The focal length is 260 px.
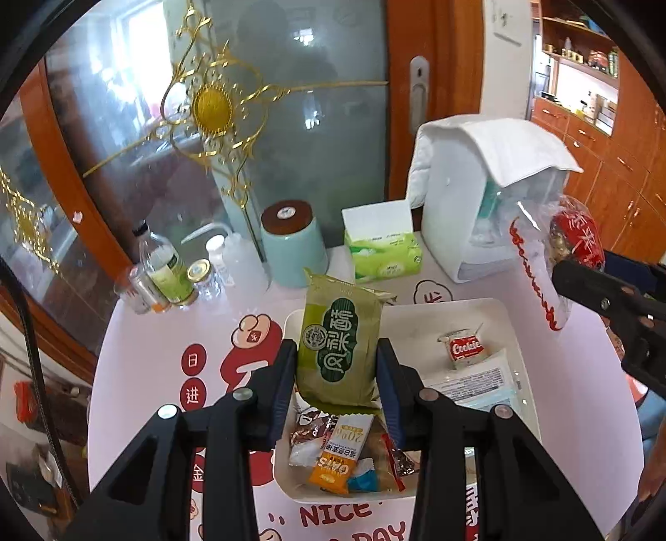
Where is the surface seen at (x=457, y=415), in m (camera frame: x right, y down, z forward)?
(0.037, 0.039, 0.061)

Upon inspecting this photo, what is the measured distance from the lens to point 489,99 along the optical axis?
1.056ft

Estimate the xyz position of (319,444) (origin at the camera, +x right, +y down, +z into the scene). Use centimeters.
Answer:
(-1.3, 18.9, 25.5)

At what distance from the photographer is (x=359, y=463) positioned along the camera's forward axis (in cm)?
22.8

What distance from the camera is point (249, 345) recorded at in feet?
1.29

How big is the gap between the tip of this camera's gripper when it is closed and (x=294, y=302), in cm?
32.0

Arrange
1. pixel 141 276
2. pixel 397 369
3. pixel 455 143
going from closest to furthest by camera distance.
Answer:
pixel 397 369 → pixel 455 143 → pixel 141 276

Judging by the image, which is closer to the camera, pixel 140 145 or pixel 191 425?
pixel 191 425

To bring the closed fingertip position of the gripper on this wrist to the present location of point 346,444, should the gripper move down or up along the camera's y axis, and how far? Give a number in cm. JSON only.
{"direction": "down", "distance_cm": 14.1}

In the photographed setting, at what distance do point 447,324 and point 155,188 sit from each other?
21.26 inches

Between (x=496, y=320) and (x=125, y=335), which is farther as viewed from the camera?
(x=125, y=335)

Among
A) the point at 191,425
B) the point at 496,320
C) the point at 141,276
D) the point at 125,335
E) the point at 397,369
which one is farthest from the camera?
the point at 125,335

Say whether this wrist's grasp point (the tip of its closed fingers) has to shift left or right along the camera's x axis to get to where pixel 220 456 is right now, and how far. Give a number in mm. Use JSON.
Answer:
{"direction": "left", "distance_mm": 27}

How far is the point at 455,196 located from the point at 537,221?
0.627 feet

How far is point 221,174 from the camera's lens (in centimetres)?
38.4

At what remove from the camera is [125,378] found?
0.35 meters

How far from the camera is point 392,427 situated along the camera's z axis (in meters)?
0.07

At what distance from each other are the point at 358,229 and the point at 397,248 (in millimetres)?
75

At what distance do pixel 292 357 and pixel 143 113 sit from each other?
43.7cm

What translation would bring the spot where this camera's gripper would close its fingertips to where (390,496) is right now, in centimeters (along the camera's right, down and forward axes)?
(6.0, 18.1, 5.5)

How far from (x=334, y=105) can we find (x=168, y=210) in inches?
13.85

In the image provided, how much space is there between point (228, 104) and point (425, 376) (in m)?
0.50

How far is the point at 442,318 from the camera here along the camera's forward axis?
340 mm

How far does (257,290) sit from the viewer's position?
0.46 m

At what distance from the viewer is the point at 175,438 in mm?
52

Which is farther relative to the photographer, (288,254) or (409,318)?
(288,254)

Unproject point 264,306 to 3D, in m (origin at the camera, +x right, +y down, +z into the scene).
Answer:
(-0.118, 0.042, 0.443)
